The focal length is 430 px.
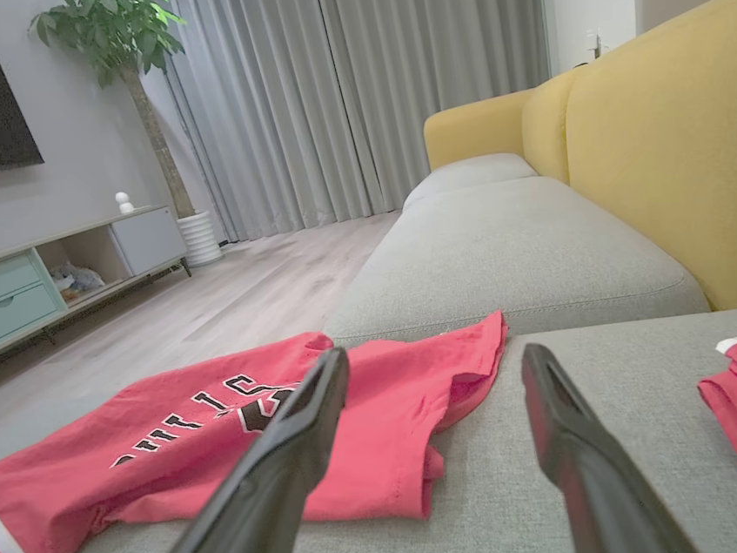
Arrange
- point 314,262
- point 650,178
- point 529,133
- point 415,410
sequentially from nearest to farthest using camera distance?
point 415,410 → point 650,178 → point 529,133 → point 314,262

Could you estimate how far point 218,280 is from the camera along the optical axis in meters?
2.792

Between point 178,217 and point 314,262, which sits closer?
point 314,262

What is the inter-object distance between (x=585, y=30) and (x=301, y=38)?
219.2cm

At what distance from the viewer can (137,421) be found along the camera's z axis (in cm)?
37.3

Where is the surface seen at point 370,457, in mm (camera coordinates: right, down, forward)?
(1, 112, 258)

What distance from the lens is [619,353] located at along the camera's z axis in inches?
12.53

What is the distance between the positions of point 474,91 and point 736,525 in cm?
364.0

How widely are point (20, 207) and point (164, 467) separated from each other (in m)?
2.856

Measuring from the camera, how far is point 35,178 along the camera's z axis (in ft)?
8.697

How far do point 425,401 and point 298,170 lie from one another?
3.769 meters

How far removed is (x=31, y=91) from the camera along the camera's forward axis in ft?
8.957

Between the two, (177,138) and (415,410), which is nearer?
(415,410)

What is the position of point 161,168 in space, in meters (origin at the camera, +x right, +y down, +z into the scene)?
(-1.438, -0.745, 3.354)

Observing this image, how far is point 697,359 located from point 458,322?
31.6 centimetres

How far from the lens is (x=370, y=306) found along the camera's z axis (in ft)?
2.180

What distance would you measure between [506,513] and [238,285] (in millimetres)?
2501

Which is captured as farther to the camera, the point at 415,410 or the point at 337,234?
the point at 337,234

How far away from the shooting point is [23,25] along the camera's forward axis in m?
2.760

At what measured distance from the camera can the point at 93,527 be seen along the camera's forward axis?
0.280 metres

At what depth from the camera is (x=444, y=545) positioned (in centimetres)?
19.8

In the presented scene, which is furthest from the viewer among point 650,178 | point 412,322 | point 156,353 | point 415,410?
point 156,353

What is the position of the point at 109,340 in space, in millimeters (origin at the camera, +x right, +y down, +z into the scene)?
(-1218, 309, 2193)
